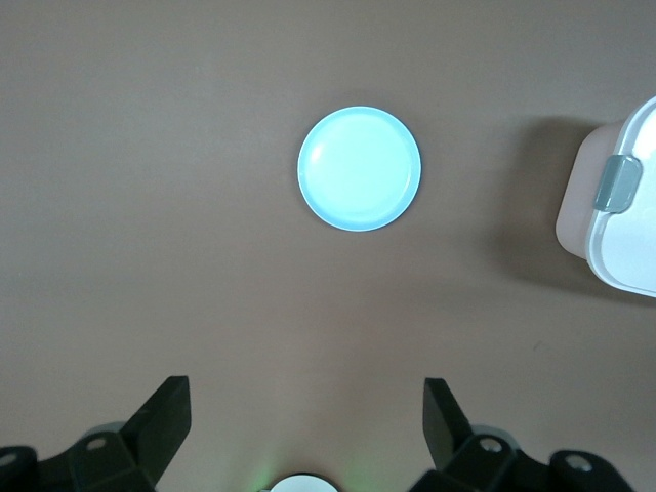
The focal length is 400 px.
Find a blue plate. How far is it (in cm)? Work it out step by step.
Pixel: (359, 158)
Opposite edges: (359, 107), (359, 231)
Span in the image = 231 - 107 = 124 px
Actual span ≈ 18.6 cm
Distance = focal length · actual span / span in the image = 400 · 18.6 / 124 = 60.0 cm
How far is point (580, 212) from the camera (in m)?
0.526
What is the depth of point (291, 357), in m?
0.680
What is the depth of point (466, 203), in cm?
62.0
